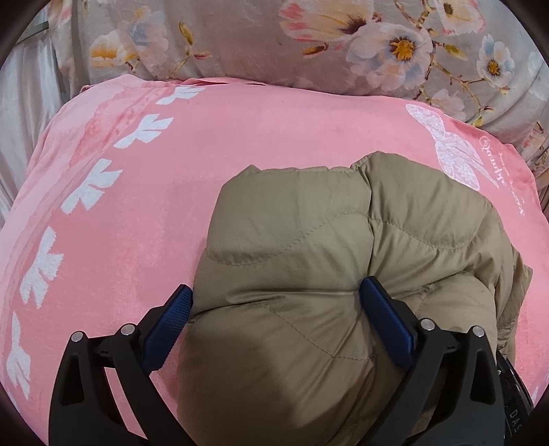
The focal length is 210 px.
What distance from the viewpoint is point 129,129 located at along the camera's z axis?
0.318m

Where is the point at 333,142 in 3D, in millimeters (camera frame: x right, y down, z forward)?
(83, -112, 274)

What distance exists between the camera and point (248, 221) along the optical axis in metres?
0.107

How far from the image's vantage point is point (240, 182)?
118mm

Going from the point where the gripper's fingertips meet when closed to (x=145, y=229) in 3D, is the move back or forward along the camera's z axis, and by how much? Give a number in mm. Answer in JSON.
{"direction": "forward", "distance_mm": 52}

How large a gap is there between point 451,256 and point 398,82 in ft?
1.599

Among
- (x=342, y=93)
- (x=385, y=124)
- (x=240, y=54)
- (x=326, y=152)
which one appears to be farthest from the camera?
(x=342, y=93)

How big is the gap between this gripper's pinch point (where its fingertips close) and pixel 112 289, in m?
0.147

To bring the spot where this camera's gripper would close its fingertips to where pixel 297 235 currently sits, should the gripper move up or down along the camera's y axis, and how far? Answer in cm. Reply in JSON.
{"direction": "up", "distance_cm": 2.8}

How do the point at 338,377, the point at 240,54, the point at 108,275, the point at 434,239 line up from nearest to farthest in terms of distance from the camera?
the point at 338,377 → the point at 434,239 → the point at 108,275 → the point at 240,54

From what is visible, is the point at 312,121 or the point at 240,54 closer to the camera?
the point at 312,121

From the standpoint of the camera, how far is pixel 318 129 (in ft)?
0.955

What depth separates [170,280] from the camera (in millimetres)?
152

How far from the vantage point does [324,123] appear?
0.299 meters

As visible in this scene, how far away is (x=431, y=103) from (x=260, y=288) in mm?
617

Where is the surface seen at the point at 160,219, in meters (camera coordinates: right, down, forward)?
(-0.115, -0.002, 0.191)

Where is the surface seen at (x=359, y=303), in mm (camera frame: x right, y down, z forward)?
(46, 44, 102)

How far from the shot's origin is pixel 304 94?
0.369 meters

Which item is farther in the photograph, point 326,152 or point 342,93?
point 342,93

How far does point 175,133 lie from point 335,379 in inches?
14.29

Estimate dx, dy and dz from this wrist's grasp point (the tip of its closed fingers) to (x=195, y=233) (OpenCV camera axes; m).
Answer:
(-0.071, -0.025, 0.051)

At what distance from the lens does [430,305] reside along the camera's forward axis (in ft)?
0.288

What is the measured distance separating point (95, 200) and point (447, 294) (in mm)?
367

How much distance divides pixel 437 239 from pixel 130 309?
0.225 metres

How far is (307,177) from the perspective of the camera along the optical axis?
0.381 feet

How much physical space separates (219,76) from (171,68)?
0.138 meters

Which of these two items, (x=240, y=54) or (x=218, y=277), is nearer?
(x=218, y=277)
